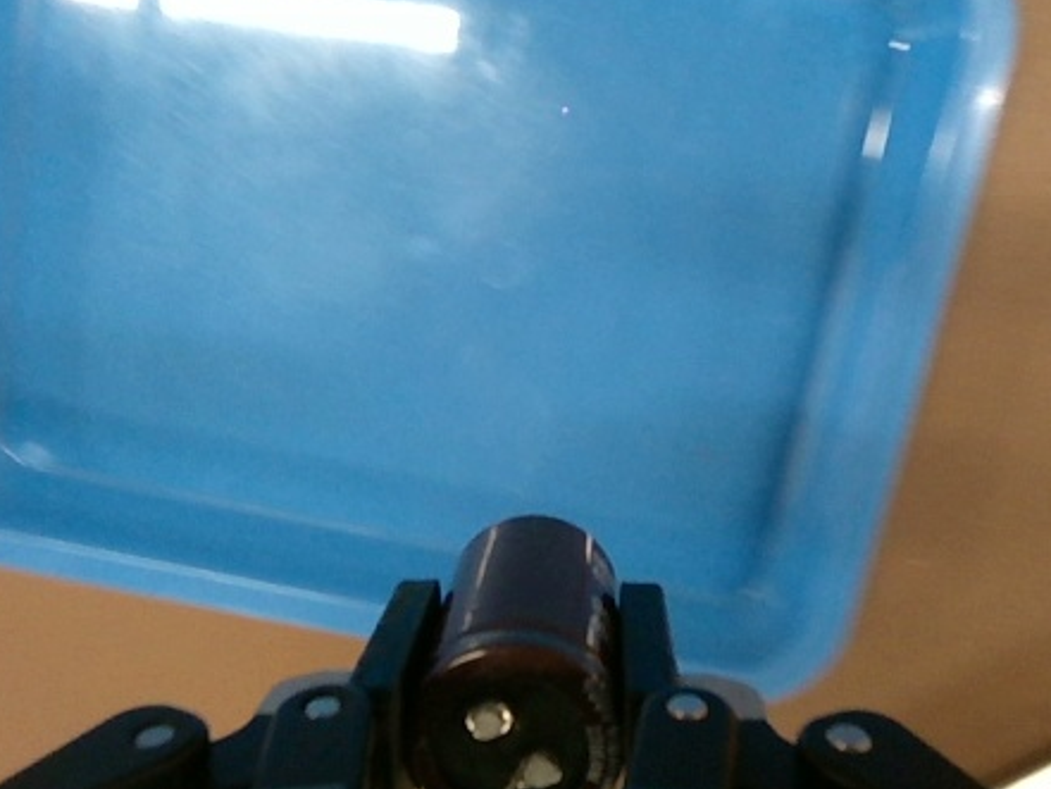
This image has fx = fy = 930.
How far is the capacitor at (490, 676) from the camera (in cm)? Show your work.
Actual span ≈ 2.8 cm
Opposite edges: (418, 676), (620, 676)
Span in the image = 620 - 418 = 202 px
Depth = focal length × actual span / span in the image = 930 × 2.8 / 202 = 12.9 cm
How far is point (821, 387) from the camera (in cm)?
32.2
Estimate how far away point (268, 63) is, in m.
0.303
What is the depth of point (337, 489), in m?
0.336
